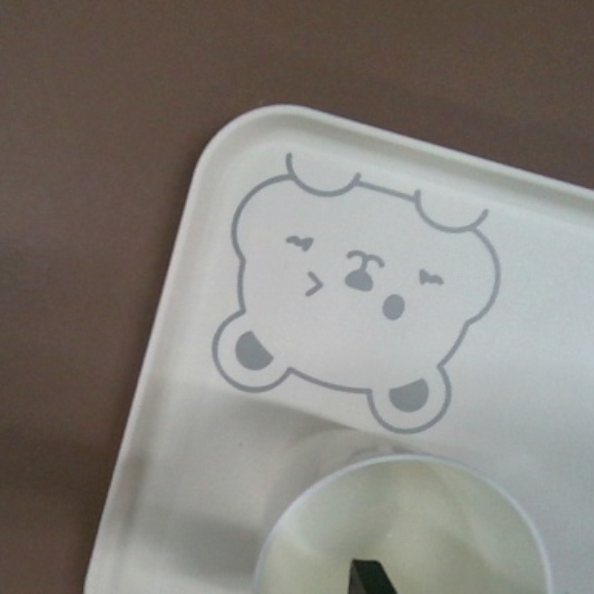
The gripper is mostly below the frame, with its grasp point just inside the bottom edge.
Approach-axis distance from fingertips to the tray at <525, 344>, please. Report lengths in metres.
Approximately 0.071 m

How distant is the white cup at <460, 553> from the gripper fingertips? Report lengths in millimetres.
Approximately 110 mm

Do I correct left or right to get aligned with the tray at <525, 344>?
Right

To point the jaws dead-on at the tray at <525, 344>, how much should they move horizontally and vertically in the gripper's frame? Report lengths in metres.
0.132 m to the right and 0.065 m up

